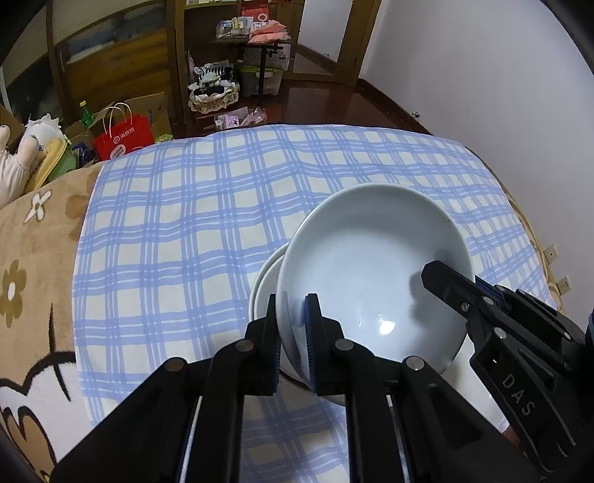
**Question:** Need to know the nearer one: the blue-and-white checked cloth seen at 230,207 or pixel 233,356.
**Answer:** Pixel 233,356.

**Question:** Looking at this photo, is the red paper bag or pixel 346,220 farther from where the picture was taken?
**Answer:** The red paper bag.

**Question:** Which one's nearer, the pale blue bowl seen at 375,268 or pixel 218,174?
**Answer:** The pale blue bowl seen at 375,268.

